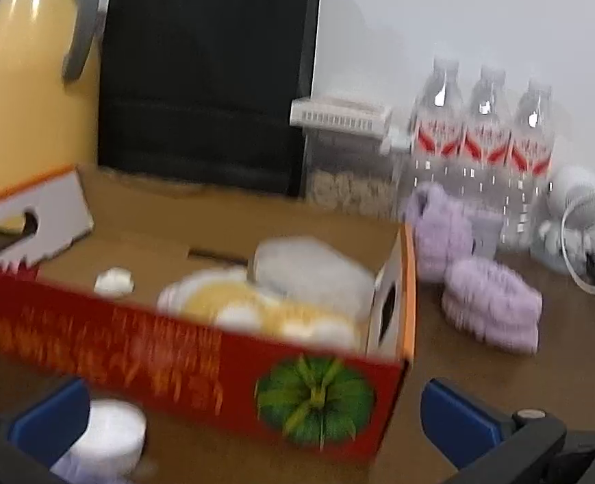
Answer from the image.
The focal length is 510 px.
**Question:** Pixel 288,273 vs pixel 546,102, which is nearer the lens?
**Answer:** pixel 288,273

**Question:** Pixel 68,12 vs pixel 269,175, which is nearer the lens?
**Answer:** pixel 68,12

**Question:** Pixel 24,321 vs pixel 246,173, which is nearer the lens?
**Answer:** pixel 24,321

